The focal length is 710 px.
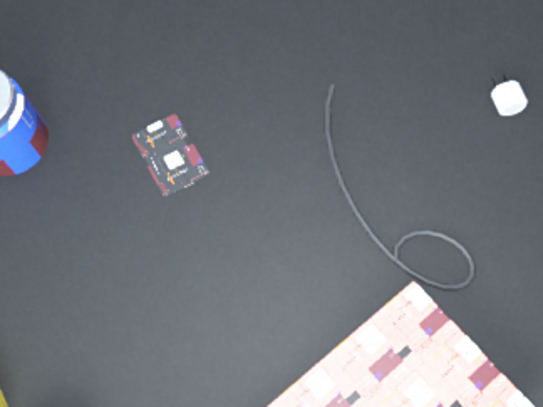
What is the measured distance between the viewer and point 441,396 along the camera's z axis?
0.59 metres

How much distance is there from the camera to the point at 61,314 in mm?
698

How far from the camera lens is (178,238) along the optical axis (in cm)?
72.1

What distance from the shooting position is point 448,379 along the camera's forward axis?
596 millimetres

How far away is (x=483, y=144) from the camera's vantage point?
73.9cm

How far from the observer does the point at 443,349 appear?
1.990 ft

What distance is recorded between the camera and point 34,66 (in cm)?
81.8

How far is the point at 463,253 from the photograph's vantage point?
689 millimetres

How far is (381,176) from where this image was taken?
733 mm
